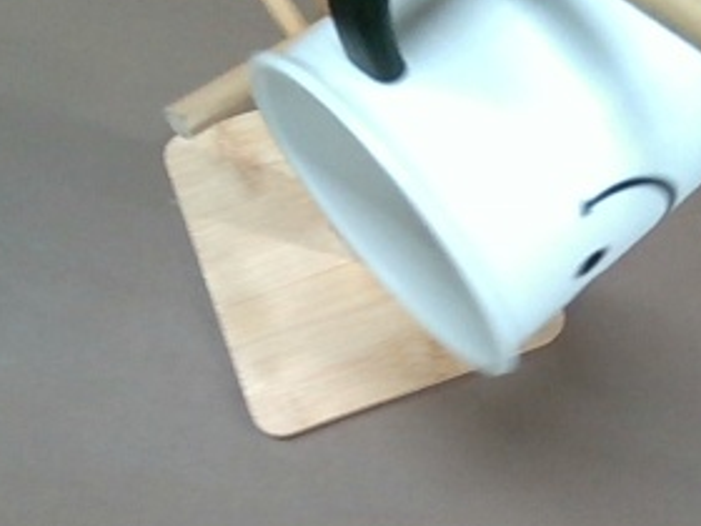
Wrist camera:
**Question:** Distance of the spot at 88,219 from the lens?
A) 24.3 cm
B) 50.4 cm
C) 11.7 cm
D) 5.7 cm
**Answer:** B) 50.4 cm

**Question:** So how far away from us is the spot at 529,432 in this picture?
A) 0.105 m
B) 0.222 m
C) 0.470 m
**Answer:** C) 0.470 m

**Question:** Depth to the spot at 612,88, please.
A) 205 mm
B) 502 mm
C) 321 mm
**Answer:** A) 205 mm

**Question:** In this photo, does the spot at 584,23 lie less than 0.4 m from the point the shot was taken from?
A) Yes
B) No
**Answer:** A) Yes

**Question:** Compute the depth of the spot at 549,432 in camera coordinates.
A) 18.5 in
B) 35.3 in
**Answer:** A) 18.5 in

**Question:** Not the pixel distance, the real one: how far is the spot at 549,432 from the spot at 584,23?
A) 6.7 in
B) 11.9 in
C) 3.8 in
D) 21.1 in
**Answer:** B) 11.9 in

